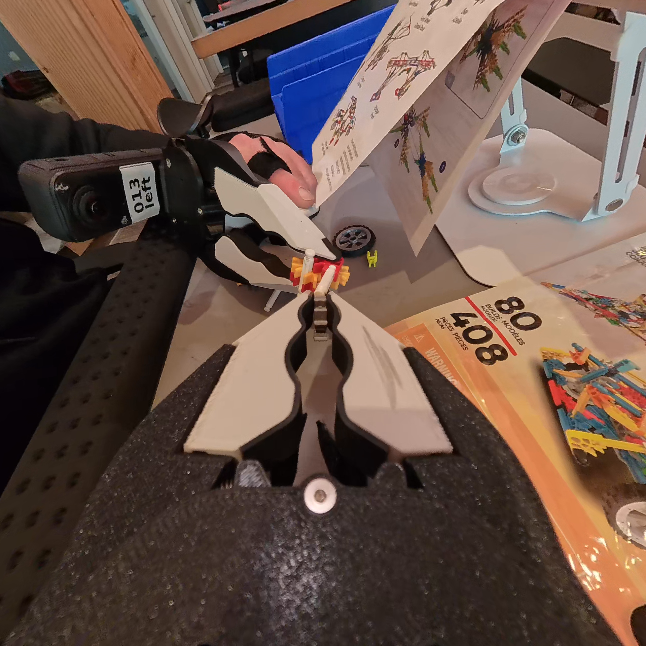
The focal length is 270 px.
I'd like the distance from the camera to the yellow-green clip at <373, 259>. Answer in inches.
11 in, roughly.
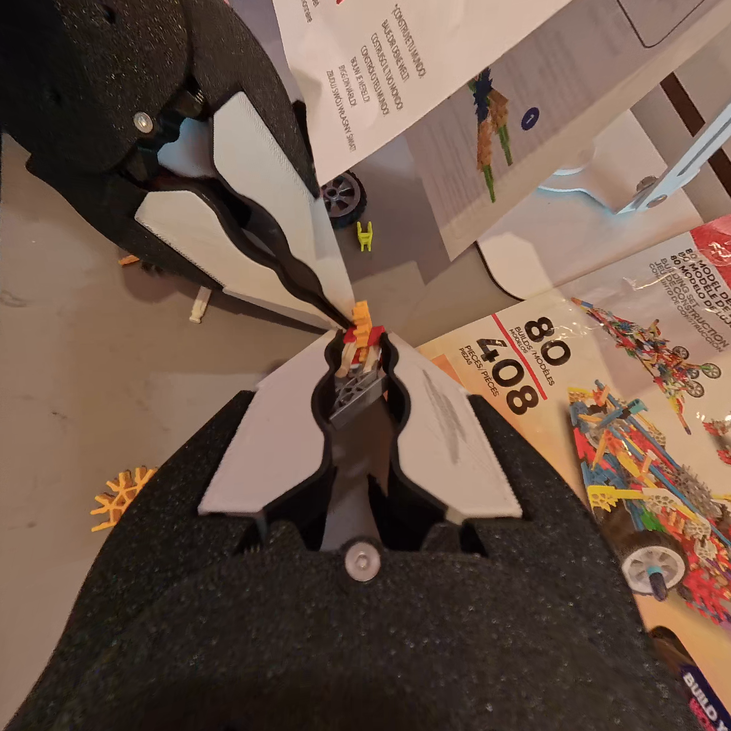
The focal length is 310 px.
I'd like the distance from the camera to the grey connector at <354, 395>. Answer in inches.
6 in, roughly.
